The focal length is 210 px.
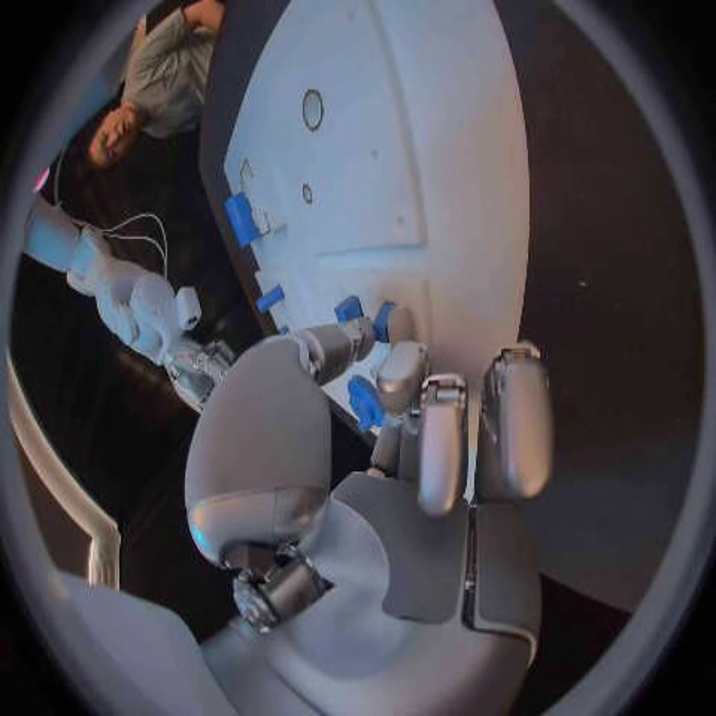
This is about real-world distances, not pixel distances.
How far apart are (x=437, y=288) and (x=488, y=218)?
42mm

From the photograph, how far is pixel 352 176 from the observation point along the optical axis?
0.099 m

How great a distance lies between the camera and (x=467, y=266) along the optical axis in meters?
0.089

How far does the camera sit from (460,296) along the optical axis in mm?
99

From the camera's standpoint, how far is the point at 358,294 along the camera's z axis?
0.499 feet

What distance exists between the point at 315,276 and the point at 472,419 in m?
0.171

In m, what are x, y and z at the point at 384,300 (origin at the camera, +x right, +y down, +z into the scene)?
(0.016, -0.032, 0.136)

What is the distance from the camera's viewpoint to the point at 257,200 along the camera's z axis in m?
0.171

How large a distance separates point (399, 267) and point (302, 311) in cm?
16.8

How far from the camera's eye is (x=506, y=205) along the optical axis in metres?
0.063

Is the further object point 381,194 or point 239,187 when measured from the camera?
point 239,187

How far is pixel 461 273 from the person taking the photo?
0.305 ft

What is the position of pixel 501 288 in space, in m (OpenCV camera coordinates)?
(0.068, -0.027, 0.081)

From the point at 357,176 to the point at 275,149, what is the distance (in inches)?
4.01

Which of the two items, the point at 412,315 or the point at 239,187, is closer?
the point at 412,315

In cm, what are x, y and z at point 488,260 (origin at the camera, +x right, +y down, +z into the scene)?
(6.0, -3.8, 8.0)

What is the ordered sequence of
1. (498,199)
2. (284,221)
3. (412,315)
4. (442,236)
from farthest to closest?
(284,221) > (412,315) > (442,236) > (498,199)

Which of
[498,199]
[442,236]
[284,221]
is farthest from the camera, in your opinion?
[284,221]

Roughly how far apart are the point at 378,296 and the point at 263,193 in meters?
0.143

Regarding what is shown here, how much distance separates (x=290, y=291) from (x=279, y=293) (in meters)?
0.014

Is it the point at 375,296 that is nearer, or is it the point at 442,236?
the point at 442,236

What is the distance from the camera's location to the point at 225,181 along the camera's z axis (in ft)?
0.832

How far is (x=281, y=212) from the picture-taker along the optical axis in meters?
0.173
